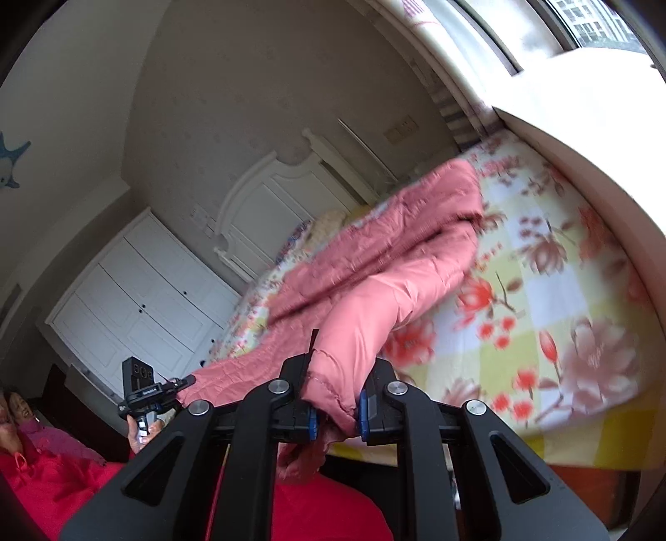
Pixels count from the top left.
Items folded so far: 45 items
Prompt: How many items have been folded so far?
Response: A total of 45 items have been folded so far.

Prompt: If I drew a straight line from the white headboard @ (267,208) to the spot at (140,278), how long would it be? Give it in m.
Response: 1.52 metres

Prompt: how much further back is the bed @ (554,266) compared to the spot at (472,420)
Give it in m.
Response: 0.12 metres

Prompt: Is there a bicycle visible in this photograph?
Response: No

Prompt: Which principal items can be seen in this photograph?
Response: A bed with a floral sheet, a pink quilted item, a white headboard, white cabinetry, a window, a curtain and black grippers are in view.

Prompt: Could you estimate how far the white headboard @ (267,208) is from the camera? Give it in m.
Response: 1.77 metres

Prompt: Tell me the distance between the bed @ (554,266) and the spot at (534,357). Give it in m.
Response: 0.10 metres

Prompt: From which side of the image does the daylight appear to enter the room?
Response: The right side

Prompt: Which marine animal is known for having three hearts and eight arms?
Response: The octopus has three hearts and eight arms.

